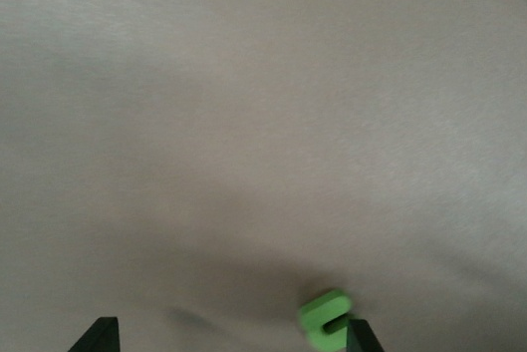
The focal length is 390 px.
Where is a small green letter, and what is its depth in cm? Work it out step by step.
Location: (323, 318)
Edge pixels: (304, 335), (350, 312)
Apparent span = sqrt((350 - 304)**2 + (335 - 312)**2) = 51 px
Real span ~ 2.4 cm
Depth = focal length * real span / apparent span = 390 * 2.4 / 51 = 18.4 cm
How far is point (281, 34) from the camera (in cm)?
15.7
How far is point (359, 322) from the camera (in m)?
0.14
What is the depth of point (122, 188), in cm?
16.8
